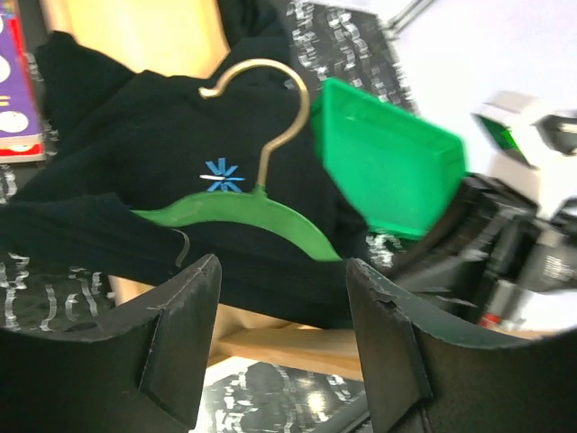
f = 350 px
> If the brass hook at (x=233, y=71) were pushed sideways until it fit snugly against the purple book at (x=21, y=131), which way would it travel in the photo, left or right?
left
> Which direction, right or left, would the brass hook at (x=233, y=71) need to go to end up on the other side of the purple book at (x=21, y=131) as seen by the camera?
left
